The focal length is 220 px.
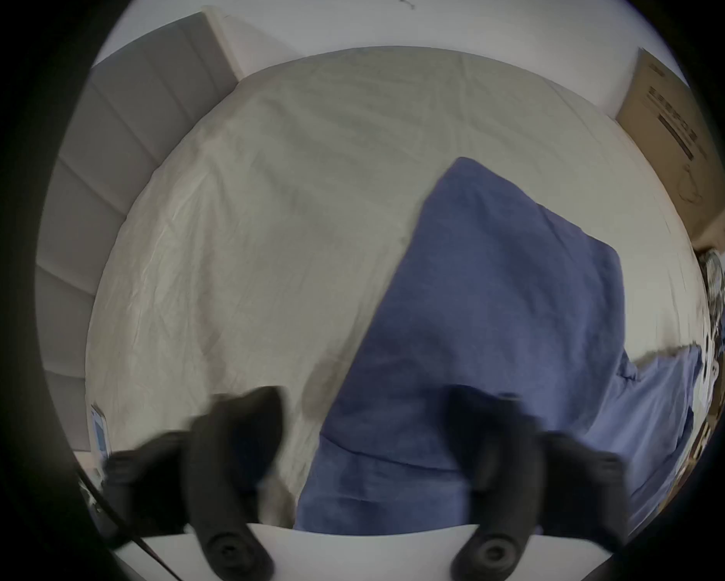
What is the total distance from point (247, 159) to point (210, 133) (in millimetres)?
209

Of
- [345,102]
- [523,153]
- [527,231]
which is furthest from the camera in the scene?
[345,102]

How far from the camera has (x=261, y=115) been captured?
24.3cm

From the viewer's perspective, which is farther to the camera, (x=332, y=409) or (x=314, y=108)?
(x=314, y=108)

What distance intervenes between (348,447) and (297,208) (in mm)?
167

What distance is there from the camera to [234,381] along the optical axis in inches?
4.76

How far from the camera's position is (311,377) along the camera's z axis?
118 millimetres

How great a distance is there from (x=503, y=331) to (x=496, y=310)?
1.4 cm

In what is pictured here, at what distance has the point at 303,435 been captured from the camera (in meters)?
0.107

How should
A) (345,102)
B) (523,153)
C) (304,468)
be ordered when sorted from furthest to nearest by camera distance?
(345,102), (523,153), (304,468)

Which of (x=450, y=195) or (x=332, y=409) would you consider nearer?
(x=332, y=409)

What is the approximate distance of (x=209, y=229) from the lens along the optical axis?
168 millimetres

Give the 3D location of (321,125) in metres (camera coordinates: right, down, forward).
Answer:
(-0.047, -0.189, 0.201)

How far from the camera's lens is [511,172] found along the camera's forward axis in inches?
5.97

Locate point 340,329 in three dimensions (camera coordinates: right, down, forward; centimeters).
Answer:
(-1.3, 2.2, 12.5)

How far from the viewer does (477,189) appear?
148 mm

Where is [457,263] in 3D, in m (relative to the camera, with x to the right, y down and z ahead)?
(0.060, -0.017, 0.130)

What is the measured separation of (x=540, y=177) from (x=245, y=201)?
0.926 ft

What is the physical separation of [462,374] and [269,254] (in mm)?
148

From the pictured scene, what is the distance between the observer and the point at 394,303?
12.6 cm

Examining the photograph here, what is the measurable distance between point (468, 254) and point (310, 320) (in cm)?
10.8

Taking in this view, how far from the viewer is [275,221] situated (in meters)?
0.158

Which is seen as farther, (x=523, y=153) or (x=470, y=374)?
(x=523, y=153)
